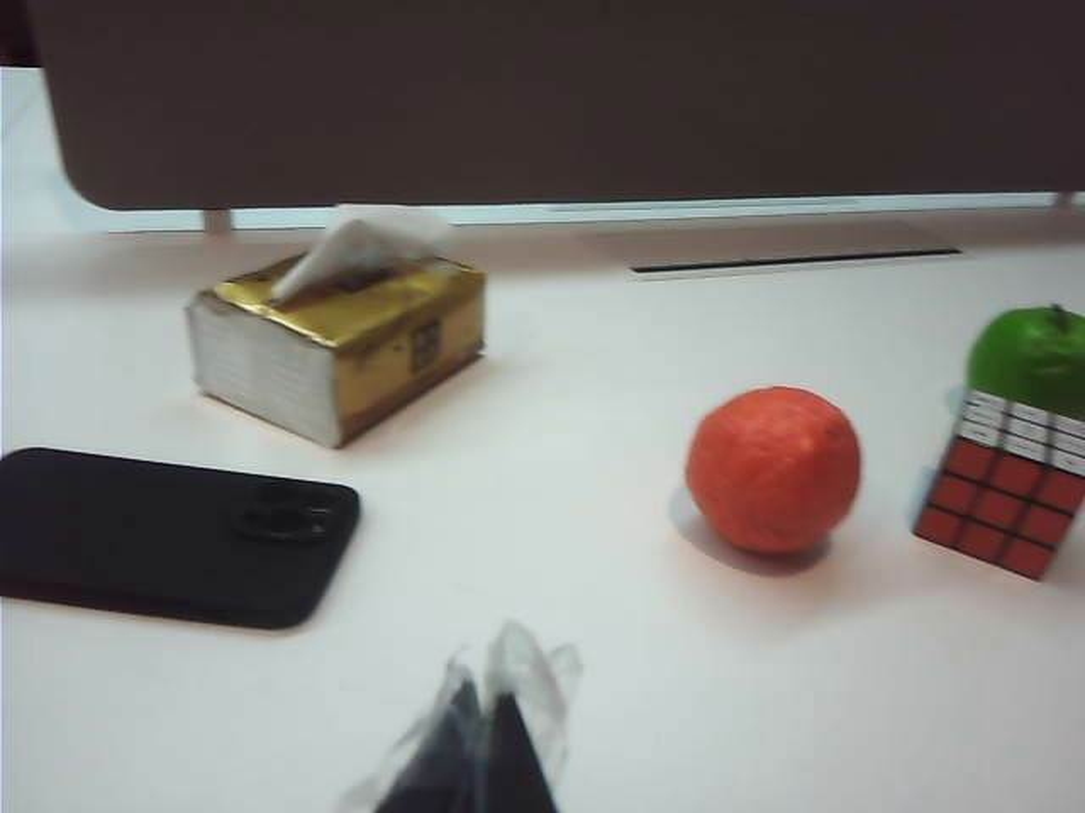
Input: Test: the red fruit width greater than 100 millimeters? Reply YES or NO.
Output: NO
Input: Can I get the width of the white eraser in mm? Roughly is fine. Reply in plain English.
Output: I can't spot any white eraser.
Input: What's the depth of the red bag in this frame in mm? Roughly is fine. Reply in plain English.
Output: I can't find the red bag in this picture.
